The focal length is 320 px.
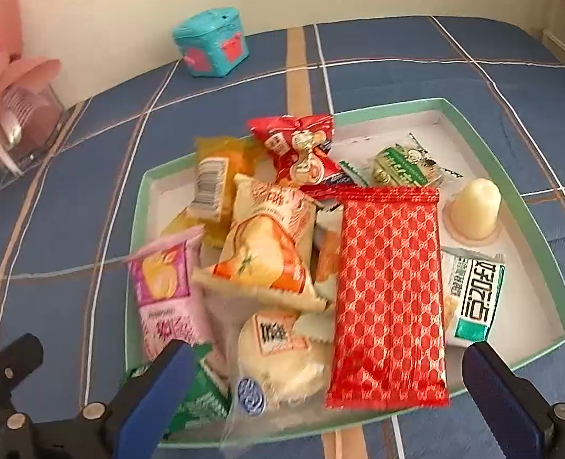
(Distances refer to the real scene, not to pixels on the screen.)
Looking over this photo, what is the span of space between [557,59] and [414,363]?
1.755ft

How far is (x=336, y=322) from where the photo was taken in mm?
151

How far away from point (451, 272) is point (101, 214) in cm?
33.6

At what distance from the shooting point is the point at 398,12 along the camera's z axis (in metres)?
0.42

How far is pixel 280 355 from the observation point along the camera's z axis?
149mm

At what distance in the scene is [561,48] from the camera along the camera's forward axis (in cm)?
33.5

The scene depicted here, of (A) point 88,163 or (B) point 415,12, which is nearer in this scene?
(A) point 88,163

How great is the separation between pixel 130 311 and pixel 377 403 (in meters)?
0.18

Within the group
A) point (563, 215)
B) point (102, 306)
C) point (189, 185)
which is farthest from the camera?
point (189, 185)

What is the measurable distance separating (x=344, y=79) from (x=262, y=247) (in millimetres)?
266

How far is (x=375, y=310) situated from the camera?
0.15 meters

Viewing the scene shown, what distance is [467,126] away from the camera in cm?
23.2

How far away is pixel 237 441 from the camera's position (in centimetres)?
14.4

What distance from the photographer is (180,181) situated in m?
0.30

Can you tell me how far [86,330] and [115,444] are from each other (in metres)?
0.24

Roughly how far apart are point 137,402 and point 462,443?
0.585 feet

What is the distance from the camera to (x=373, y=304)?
14.8cm

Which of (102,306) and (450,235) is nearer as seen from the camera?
(450,235)

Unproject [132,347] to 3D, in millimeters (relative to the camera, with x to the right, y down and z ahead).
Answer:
(-106, 79, 196)

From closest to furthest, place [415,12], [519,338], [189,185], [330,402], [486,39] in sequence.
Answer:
[330,402], [519,338], [189,185], [486,39], [415,12]

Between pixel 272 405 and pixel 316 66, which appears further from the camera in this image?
pixel 316 66

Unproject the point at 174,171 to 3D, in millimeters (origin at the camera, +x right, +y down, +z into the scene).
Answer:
(-101, -54, 288)

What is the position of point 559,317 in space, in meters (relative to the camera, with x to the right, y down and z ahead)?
(0.177, 0.055, 0.145)
